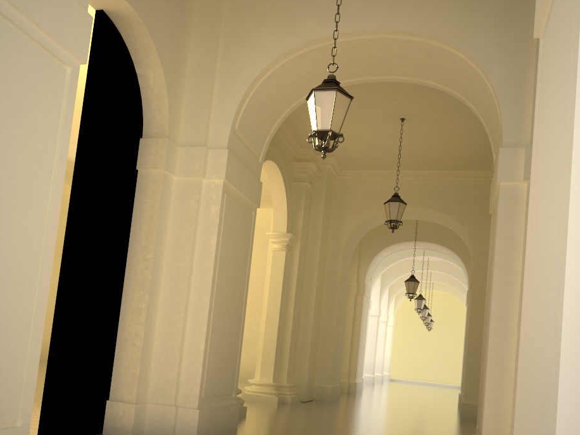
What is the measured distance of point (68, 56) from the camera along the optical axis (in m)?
4.82

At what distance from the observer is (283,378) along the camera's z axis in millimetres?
13624

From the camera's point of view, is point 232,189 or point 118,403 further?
point 232,189

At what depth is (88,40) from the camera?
502cm

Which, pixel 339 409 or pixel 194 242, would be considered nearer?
pixel 194 242

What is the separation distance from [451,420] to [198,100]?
9.79 m

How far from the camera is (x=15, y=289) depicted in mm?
4168

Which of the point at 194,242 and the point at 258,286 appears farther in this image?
the point at 258,286

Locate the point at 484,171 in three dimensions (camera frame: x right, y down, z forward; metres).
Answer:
(5.20, -1.21, 15.17)

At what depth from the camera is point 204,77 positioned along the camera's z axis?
822 centimetres

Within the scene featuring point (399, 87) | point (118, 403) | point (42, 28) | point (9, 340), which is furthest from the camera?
point (399, 87)

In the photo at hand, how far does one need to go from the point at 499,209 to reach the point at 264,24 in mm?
4153

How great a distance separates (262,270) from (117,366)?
14.1 meters

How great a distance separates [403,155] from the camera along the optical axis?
48.2 feet

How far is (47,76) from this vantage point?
4.58 m

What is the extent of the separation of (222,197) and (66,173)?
46.1 feet

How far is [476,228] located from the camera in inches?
592

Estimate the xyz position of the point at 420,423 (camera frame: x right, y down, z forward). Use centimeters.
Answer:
(293, 456, 1184)

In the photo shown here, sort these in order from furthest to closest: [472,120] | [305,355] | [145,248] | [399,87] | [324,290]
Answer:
[324,290]
[305,355]
[472,120]
[399,87]
[145,248]

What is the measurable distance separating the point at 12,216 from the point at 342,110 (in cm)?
327

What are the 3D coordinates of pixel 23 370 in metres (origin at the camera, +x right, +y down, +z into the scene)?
(-2.08, 1.19, 4.21)

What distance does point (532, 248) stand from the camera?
3.27 meters

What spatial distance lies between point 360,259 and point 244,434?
42.3 feet
